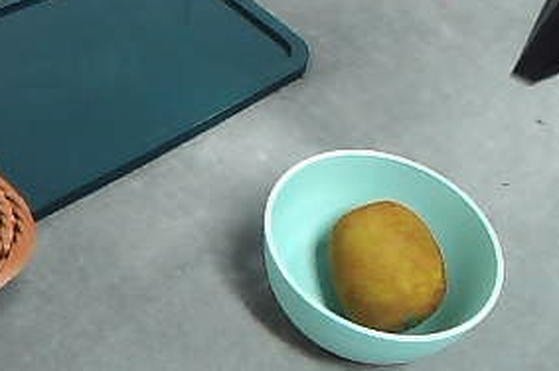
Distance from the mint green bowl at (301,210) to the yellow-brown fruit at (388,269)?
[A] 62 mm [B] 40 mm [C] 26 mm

A

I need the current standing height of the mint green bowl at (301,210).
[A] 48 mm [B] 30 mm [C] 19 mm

A

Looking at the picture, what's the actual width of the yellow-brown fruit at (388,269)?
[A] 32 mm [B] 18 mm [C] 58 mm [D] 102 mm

C

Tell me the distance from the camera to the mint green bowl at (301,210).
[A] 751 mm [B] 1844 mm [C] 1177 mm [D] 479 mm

D

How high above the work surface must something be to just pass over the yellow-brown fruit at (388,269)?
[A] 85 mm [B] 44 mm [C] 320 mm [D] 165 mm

B

